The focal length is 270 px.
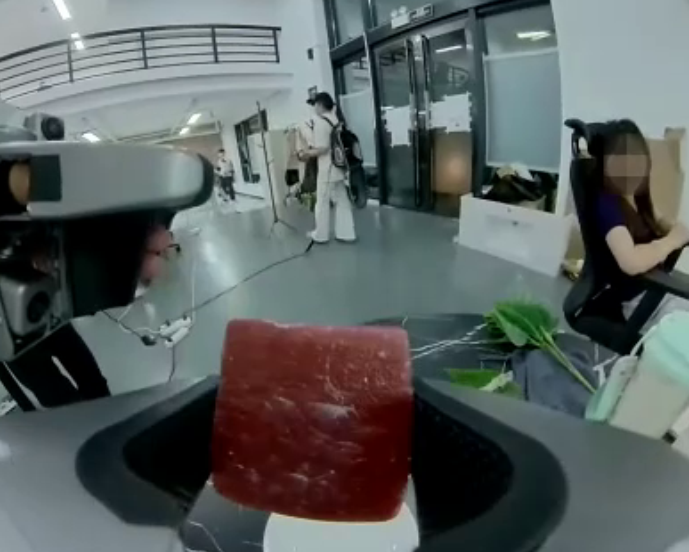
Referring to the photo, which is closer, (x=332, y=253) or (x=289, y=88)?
(x=332, y=253)

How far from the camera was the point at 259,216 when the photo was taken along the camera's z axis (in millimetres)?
4712

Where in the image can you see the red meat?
[314,419]

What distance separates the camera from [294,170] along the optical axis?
4891 millimetres

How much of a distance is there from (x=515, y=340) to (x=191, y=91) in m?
5.48

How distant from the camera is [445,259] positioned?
2.54 meters

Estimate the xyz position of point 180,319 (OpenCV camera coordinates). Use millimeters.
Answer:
(-1261, 363, 1870)

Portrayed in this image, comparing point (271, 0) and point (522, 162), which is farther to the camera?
point (271, 0)

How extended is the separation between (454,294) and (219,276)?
2.18 m

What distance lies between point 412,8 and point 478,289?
146.50 inches

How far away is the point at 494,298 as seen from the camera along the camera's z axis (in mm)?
1909

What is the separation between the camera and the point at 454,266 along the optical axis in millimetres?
2391

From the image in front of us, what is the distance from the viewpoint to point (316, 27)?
11.478 feet

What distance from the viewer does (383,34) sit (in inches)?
116.99

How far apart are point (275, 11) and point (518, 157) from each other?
539.6 cm

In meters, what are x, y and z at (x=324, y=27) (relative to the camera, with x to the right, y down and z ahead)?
(-0.249, -4.348, 3.589)

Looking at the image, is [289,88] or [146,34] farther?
[289,88]

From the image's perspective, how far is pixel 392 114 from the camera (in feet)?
11.81
